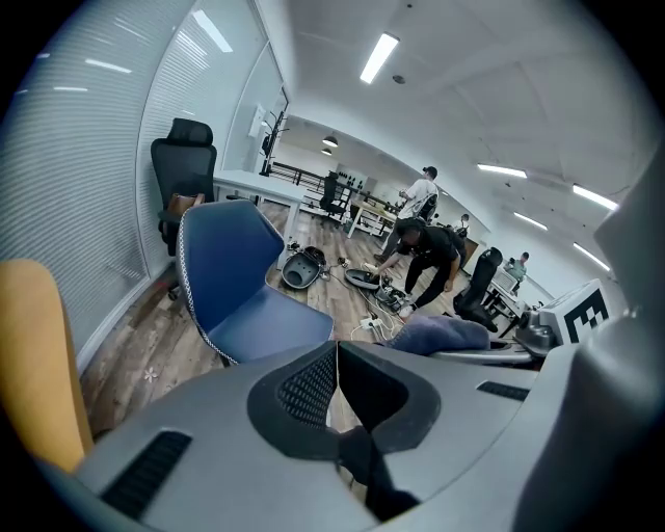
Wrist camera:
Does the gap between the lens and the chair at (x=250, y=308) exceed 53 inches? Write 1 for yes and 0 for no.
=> 0
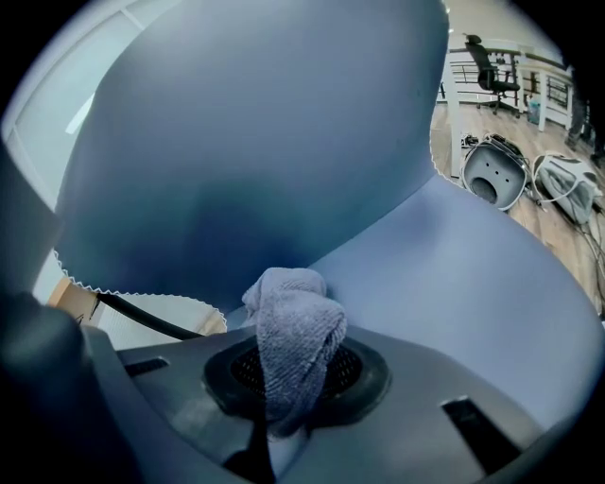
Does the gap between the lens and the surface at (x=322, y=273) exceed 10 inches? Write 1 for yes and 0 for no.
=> 0
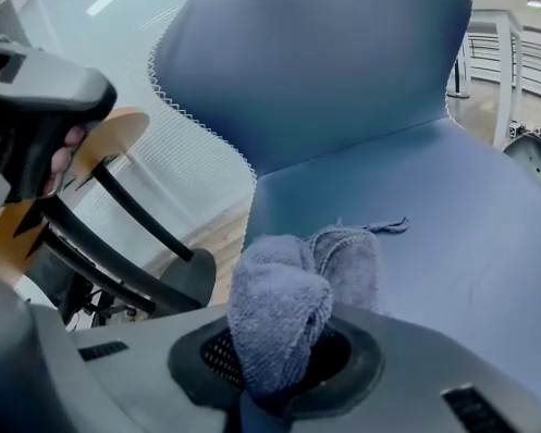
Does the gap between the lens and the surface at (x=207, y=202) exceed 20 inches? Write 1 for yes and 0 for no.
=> 1
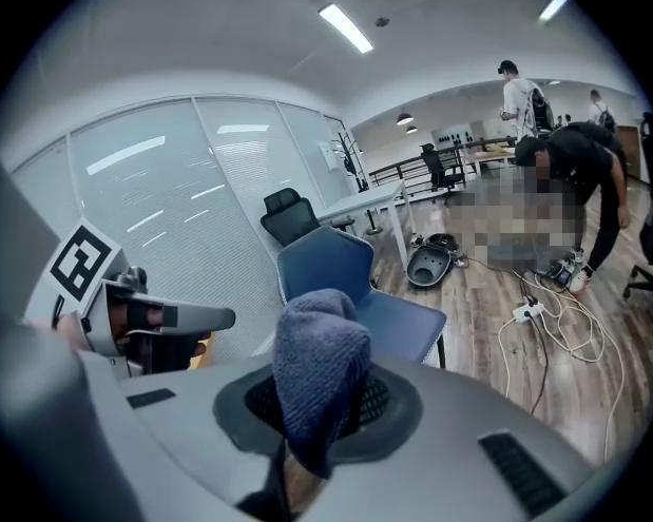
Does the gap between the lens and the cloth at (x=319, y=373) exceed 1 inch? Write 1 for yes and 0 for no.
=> 1
